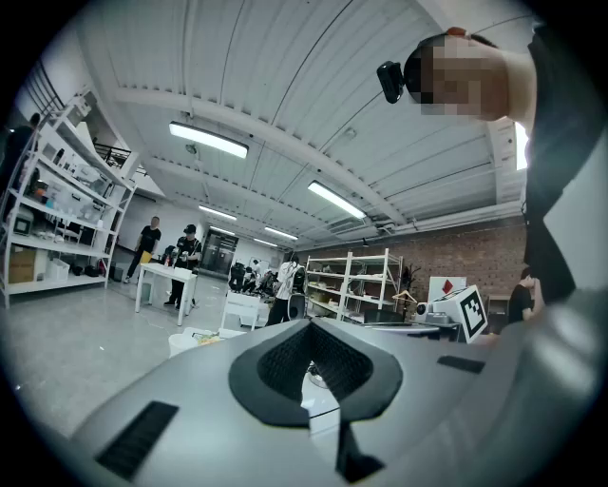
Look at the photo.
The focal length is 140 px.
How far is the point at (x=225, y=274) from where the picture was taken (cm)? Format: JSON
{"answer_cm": 441.6}
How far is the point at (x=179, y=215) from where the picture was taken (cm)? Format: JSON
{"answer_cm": 401.6}
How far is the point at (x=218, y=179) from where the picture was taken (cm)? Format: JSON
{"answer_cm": 284.4}
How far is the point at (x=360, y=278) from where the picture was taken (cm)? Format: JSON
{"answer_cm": 290.4}
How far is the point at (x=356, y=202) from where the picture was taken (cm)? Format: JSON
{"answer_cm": 284.6}
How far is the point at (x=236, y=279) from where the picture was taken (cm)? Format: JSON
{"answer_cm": 418.3}
